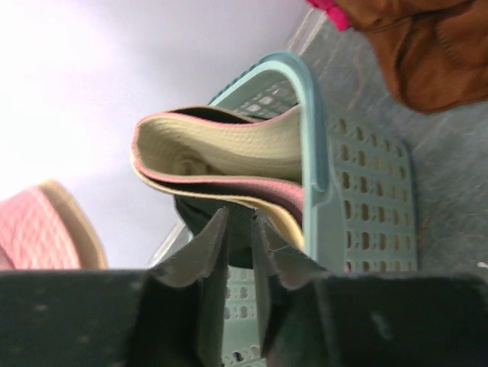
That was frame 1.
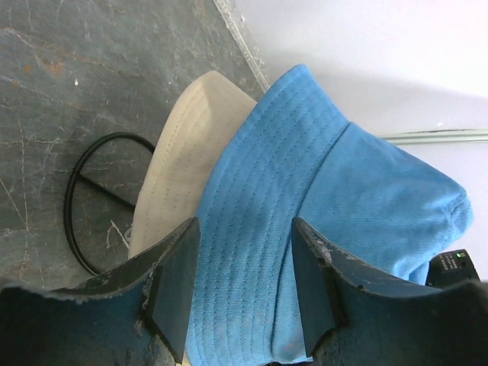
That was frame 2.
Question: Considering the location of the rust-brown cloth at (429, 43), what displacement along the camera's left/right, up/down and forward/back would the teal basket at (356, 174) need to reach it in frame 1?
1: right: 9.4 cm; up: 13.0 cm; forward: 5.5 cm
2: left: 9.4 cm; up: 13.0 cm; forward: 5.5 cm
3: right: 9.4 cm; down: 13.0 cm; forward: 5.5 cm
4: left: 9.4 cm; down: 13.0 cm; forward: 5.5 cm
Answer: 1

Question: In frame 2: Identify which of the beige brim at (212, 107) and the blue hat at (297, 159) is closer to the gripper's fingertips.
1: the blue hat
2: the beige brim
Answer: 1

